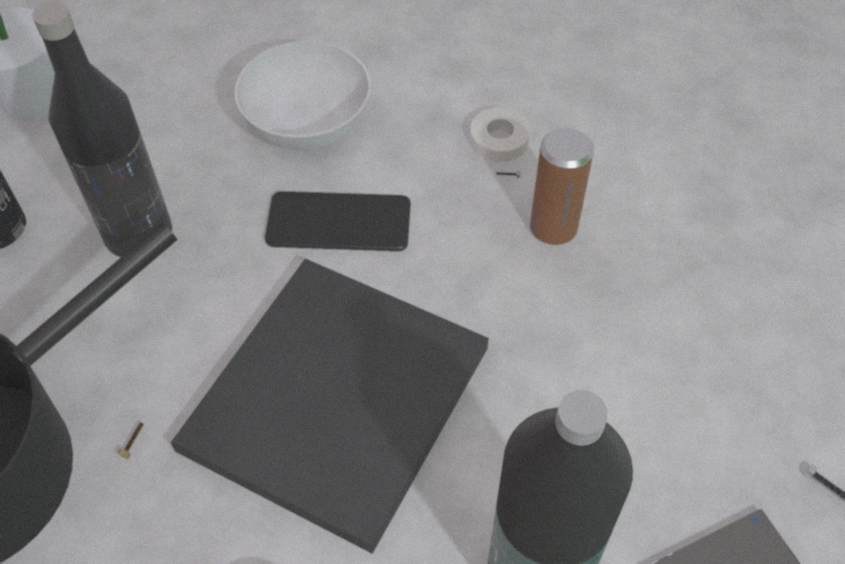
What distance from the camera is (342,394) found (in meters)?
0.928

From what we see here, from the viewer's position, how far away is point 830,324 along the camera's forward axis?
39.20 inches

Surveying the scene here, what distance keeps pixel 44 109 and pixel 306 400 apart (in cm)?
52.1

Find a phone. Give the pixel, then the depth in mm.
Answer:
(338,221), 1066 mm

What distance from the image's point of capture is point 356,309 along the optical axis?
98.3cm

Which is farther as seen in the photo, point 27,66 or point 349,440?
point 27,66

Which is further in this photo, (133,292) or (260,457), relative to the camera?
(133,292)

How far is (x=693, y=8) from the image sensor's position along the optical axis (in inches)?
50.27

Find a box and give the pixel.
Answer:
(334, 402)

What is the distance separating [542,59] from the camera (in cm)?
122.3

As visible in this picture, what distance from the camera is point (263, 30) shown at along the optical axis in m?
1.257

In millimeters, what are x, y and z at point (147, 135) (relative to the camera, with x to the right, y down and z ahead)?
(-326, -174, 1152)

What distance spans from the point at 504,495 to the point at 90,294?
0.427m

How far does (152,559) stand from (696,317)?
0.579m

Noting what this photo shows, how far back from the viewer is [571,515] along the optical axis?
0.629 m

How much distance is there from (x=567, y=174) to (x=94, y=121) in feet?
1.476

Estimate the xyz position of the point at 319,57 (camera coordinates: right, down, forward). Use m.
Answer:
(-0.124, -0.269, 1.166)

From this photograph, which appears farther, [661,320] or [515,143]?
[515,143]

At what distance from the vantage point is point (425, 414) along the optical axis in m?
0.915
